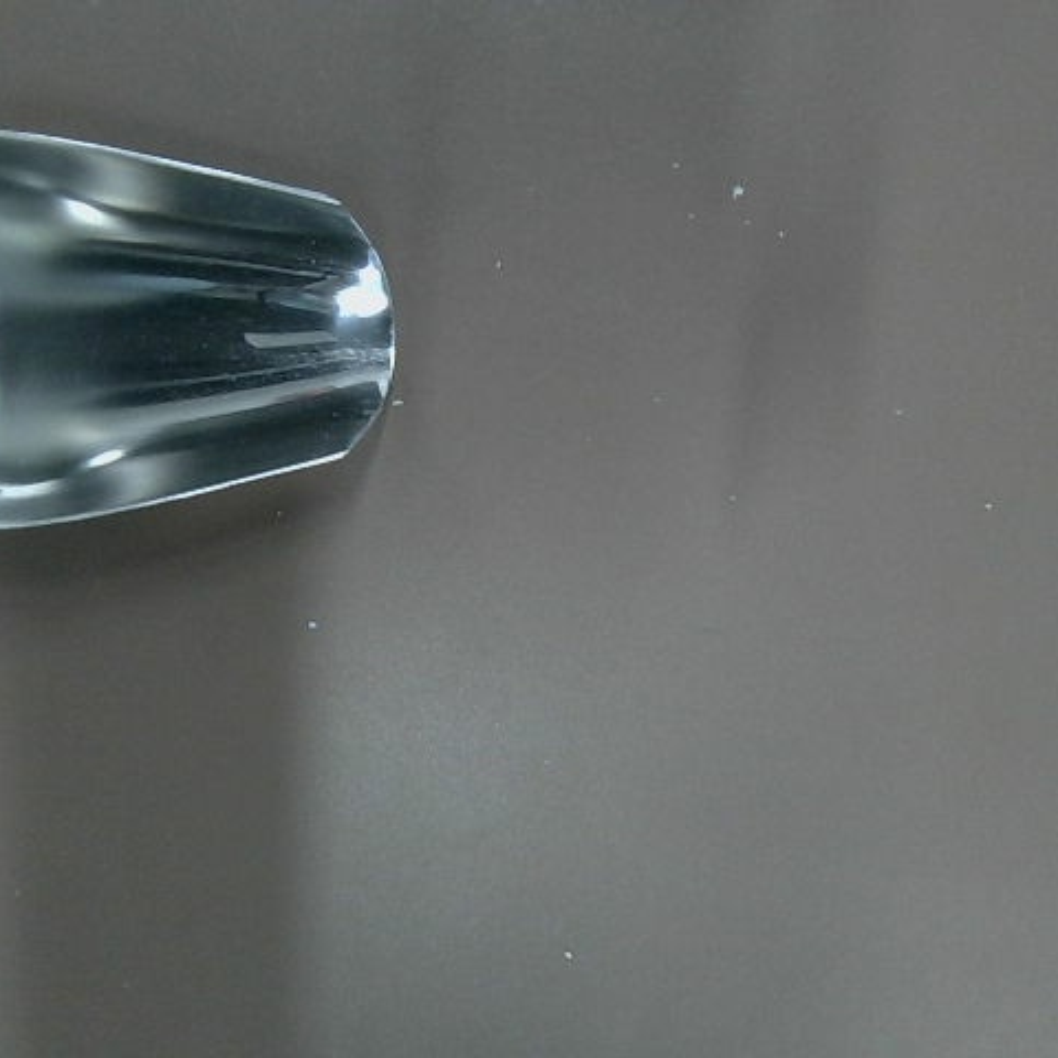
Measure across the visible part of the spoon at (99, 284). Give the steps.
True size ≈ 9.5 cm
Endpoints: (99, 146), (99, 514)
Size in pixels = 514 - 146 = 368 px
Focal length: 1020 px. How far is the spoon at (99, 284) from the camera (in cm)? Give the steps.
Depth = focal length × true size / size in pixels = 1020 × 9.5 / 368 = 26.3 cm
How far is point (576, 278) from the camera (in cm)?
29.4
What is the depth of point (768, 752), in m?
0.321
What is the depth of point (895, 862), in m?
0.328
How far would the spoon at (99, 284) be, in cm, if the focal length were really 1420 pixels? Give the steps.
Depth = focal length × true size / size in pixels = 1420 × 9.5 / 368 = 36.7 cm
